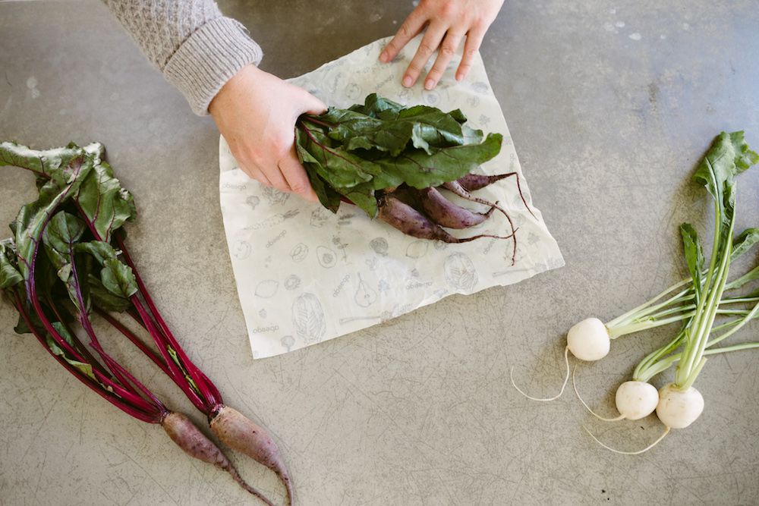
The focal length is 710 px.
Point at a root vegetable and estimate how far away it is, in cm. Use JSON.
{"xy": [419, 221], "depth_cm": 73.6}
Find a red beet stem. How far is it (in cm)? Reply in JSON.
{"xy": [167, 333], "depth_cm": 74.5}
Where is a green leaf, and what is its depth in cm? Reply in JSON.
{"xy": [396, 130], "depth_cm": 68.8}
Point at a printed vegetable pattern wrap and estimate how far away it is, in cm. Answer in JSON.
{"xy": [359, 251], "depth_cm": 76.3}
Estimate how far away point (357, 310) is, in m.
0.75
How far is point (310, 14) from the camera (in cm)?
86.5
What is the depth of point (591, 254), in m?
0.78
